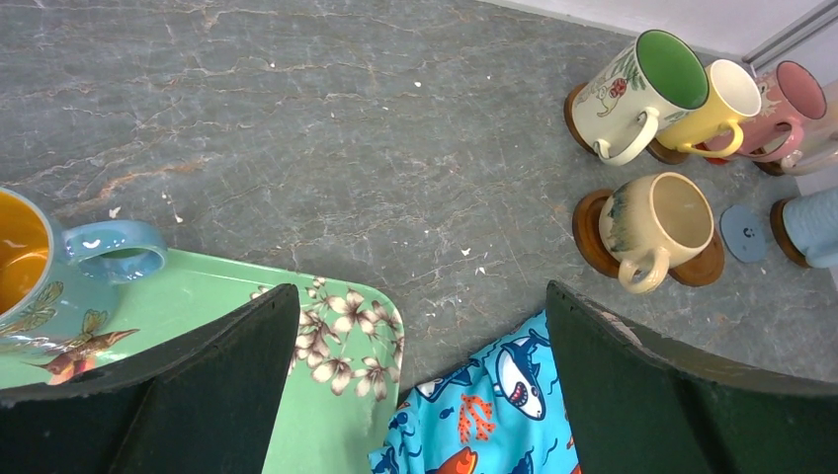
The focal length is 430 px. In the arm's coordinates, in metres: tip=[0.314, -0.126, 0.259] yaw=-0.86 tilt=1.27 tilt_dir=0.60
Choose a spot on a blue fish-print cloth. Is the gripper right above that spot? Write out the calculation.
Blue fish-print cloth: at (478, 422)
Where the gripper would land: (333, 357)
Error right in the picture ≈ 0.125 m
Error up in the picture ≈ -0.053 m
Picture right, in the arm's axes = (cos(yaw), sin(yaw)) = (cos(-0.86), sin(-0.86)) = (0.652, -0.758)
Picture up, in the arm's axes = (-sin(yaw), cos(yaw)) = (0.758, 0.652)
Move = error right × picture right + error up × picture up = 0.125 × (0.652, -0.758) + (-0.053) × (0.758, 0.652) = (0.041, -0.129) m
New position = tip + move = (0.314, -0.126) + (0.041, -0.129) = (0.355, -0.255) m
Length of the move = √(0.041² + (-0.129)²) = 0.135 m
Lined up (within 0.02 m)? 0.135 ≥ 0.02, so no
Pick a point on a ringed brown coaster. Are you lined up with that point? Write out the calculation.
Ringed brown coaster: at (598, 257)
Where the gripper would land: (333, 357)
Error right in the picture ≈ 0.286 m
Error up in the picture ≈ 0.115 m
Picture right, in the arm's axes = (cos(yaw), sin(yaw)) = (cos(-0.86), sin(-0.86)) = (0.652, -0.758)
Picture up, in the arm's axes = (-sin(yaw), cos(yaw)) = (0.758, 0.652)
Move = error right × picture right + error up × picture up = 0.286 × (0.652, -0.758) + 0.115 × (0.758, 0.652) = (0.274, -0.142) m
New position = tip + move = (0.314, -0.126) + (0.274, -0.142) = (0.588, -0.268) m
Length of the move = √(0.274² + (-0.142)²) = 0.309 m
Lined up (within 0.02 m)? 0.309 ≥ 0.02, so no
